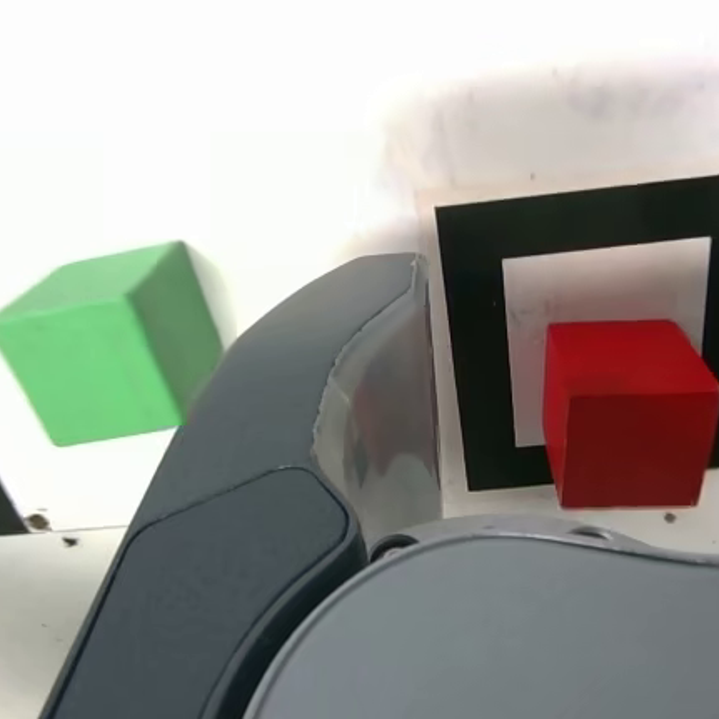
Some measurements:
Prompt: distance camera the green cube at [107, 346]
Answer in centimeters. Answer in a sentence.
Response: The green cube at [107, 346] lies at roughly 16.3 centimeters from the camera.

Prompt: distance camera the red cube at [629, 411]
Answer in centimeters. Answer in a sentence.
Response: The red cube at [629, 411] lies at roughly 16.7 centimeters from the camera.

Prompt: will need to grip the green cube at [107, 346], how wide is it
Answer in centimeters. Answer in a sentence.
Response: The green cube at [107, 346] measures 5.4 centimeters across.

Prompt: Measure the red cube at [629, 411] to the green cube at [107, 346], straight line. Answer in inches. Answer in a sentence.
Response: The red cube at [629, 411] and the green cube at [107, 346] are 5.3 inches apart.

